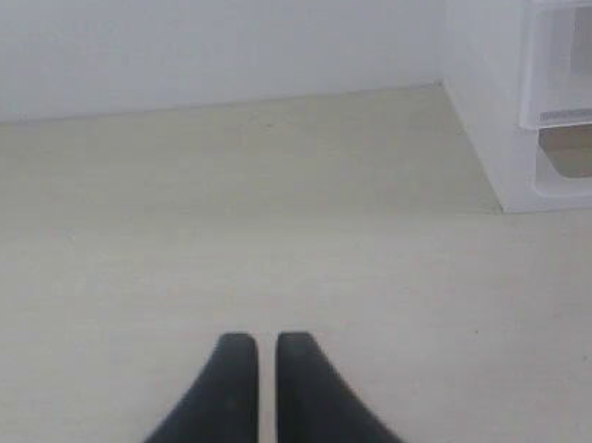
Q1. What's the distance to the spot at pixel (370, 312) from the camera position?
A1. 16.2 in

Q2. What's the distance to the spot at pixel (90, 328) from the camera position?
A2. 16.5 in

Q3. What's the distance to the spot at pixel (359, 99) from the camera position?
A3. 26.2 in

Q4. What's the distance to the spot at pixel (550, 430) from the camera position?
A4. 13.1 in

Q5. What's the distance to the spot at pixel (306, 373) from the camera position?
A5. 3.9 in

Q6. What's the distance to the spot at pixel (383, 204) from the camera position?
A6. 20.0 in

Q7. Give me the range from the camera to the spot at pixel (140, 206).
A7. 21.1 in

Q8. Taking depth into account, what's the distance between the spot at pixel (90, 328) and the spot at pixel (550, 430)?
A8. 10.1 in

